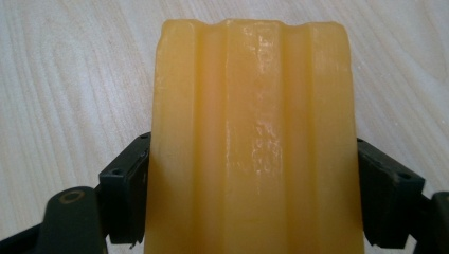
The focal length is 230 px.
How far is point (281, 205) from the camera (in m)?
0.072
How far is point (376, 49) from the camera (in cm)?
11.7
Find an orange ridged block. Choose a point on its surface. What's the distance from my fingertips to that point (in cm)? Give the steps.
Where the fingertips would meet: at (242, 144), depth ≈ 11.2 cm
Orange ridged block: at (254, 193), depth ≈ 7.1 cm
Ahead = object depth - fingertip depth = 7.1 - 11.2 = -4.1 cm
Right of the fingertips ≈ 0.1 cm
Down from the fingertips ≈ 1.2 cm
Straight-line distance = sqrt(ahead^2 + right^2 + down^2) = sqrt((-4.1)^2 + 0.1^2 + 1.2^2) = 4.3 cm
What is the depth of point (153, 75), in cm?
11.3
